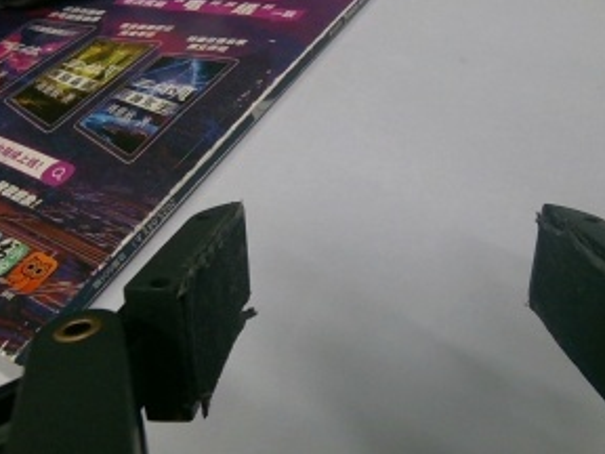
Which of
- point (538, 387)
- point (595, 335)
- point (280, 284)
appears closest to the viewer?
point (595, 335)

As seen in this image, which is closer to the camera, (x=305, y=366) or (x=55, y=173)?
(x=305, y=366)

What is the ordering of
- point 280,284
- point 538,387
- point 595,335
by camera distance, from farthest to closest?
point 280,284, point 538,387, point 595,335

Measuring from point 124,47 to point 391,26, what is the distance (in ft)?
0.429

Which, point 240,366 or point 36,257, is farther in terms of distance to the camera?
point 36,257

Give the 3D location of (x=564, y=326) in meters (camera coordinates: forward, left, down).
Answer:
(0.082, -0.050, 0.019)

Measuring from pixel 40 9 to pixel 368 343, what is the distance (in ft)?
0.873

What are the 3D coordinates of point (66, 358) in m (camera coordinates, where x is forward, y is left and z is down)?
(0.065, 0.031, 0.017)

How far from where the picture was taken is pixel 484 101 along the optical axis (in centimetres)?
17.6

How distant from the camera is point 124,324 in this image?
7.2 cm

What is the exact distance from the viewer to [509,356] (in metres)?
0.115

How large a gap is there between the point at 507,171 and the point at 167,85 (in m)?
0.146

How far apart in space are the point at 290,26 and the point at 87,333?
18.9 cm

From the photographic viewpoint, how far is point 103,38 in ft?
0.781

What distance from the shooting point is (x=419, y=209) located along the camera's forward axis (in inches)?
5.87

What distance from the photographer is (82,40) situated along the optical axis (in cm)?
24.0

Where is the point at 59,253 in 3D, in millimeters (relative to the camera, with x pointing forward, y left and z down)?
(155, 77, 8)

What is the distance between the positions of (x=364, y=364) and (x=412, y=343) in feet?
0.047

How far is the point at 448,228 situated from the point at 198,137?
100mm

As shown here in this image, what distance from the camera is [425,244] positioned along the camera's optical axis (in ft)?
0.461

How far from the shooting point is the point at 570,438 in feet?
0.333

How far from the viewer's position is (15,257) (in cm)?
15.8

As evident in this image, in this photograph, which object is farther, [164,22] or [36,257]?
[164,22]
